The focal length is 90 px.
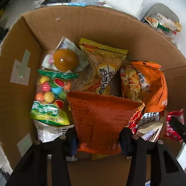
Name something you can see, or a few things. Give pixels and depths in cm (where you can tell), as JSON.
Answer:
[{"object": "orange snack packet", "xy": [97, 123], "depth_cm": 7.6}, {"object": "cardboard box", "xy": [19, 80]}]

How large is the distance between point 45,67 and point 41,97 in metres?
0.056

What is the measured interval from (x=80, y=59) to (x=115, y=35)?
2.85 inches

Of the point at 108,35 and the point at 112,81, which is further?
the point at 112,81

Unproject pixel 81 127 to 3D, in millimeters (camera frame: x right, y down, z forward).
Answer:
(-11, 34, 80)

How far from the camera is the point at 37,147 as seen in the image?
56mm

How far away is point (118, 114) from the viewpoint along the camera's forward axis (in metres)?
0.071

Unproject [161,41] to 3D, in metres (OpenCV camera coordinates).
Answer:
(0.103, -0.083, 0.087)

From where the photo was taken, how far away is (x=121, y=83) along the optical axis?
16.1 centimetres

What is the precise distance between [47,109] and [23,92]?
0.049 meters

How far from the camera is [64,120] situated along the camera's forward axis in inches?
5.22

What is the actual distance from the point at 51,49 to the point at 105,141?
0.602ft

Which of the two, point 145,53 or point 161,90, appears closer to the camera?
point 161,90

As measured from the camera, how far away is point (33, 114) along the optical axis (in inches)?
4.79

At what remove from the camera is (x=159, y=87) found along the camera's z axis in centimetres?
10.7

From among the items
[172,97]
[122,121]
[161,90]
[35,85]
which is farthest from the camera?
[172,97]

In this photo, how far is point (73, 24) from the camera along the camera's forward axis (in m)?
0.087

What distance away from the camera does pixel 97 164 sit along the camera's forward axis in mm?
145
